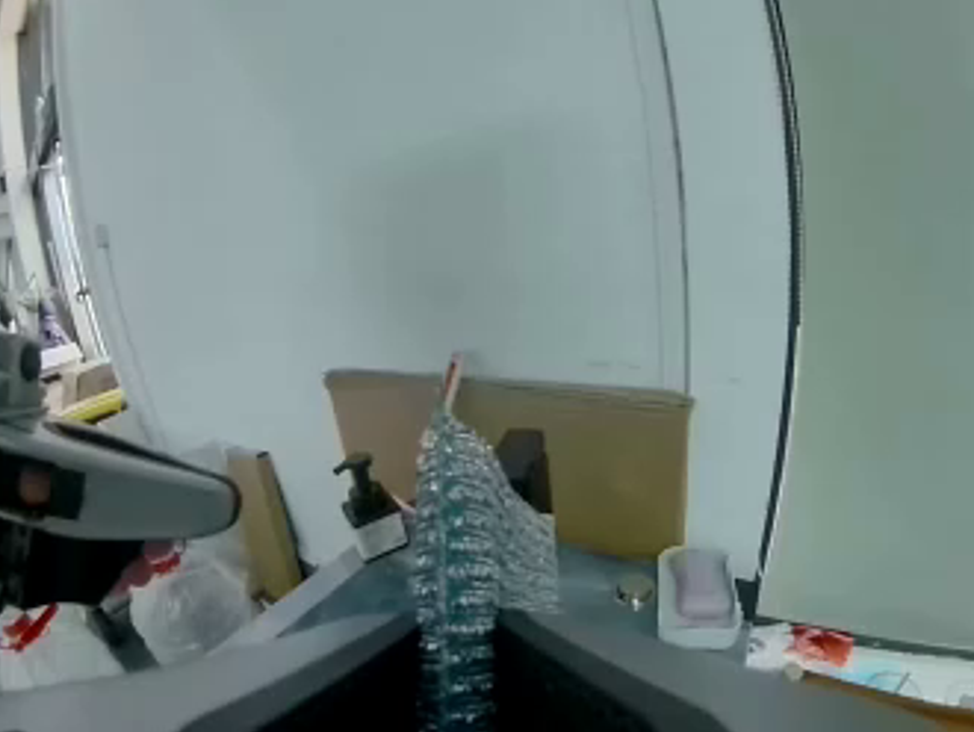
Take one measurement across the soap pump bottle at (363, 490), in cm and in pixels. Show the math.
Real size ≈ 14.3 cm
Edge pixels: (349, 455), (389, 554)
Apparent size = sqrt((389 - 349)^2 + (554 - 455)^2) = 107 px
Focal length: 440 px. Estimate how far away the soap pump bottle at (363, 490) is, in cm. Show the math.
Depth = focal length * real size / apparent size = 440 * 14.3 / 107 = 58.8 cm
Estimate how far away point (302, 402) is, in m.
0.893
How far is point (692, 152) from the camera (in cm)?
35.5
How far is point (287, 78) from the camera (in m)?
0.633
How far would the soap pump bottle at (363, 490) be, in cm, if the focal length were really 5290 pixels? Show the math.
Depth = focal length * real size / apparent size = 5290 * 14.3 / 107 = 707.0 cm
